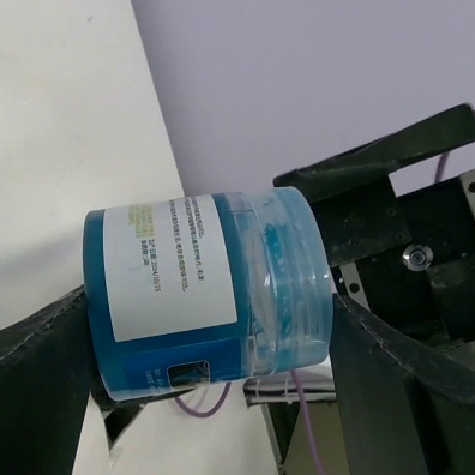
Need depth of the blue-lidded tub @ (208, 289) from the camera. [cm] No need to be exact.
13 cm
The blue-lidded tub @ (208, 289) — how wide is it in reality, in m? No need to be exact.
0.07 m
